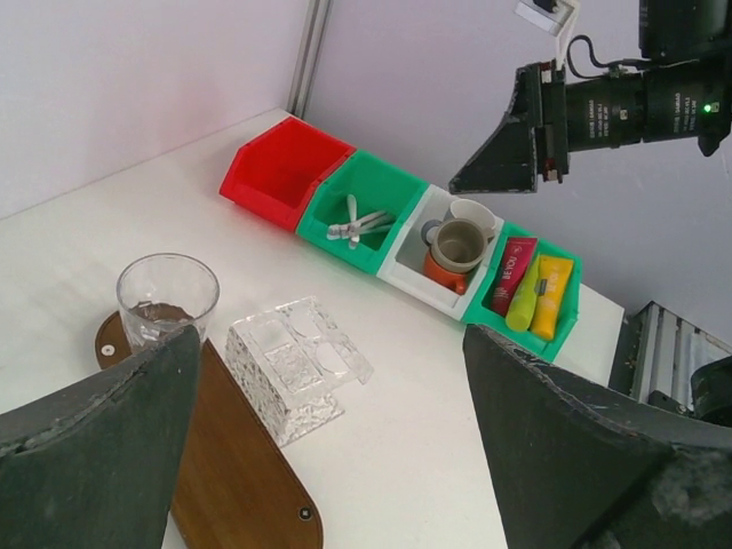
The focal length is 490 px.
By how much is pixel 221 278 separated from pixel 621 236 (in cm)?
63.0

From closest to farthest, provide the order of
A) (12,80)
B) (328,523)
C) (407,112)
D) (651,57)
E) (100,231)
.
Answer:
(651,57)
(328,523)
(12,80)
(100,231)
(407,112)

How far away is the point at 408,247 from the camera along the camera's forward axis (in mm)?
691

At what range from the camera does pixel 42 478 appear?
67 millimetres

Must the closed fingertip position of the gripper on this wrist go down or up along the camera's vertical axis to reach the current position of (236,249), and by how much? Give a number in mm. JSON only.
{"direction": "up", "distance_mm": 50}

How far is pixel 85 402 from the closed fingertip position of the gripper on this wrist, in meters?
0.076

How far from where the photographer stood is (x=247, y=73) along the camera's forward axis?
795 mm

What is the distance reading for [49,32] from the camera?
0.477 meters

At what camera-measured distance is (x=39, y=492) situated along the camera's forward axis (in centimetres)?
6.6

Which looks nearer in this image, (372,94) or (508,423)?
(508,423)

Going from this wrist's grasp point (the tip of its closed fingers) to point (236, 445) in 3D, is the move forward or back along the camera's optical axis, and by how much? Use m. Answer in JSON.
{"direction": "forward", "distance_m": 0.272}

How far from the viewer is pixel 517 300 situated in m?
0.626

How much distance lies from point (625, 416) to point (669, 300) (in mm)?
871

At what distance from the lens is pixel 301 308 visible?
1.591 ft

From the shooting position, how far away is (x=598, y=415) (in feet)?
0.266

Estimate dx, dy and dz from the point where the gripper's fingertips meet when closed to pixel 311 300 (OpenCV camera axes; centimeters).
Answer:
(-4.6, 0.8, 34.9)

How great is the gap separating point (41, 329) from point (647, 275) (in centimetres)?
85.7

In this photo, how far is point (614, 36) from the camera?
0.689 m

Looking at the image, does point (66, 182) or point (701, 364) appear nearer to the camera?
point (66, 182)

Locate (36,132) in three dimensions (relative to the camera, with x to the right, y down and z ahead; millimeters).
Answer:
(-367, -158, 522)

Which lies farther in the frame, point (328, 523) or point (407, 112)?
point (407, 112)

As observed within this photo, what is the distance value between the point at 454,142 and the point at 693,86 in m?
0.521

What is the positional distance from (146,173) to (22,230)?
0.612 feet

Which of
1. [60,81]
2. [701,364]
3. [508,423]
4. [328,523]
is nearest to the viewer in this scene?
[508,423]

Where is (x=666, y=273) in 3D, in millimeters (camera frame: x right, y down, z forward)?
(477, -1, 807)

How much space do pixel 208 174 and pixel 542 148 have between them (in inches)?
19.38

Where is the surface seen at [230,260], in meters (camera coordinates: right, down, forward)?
(-0.171, -0.018, 0.610)
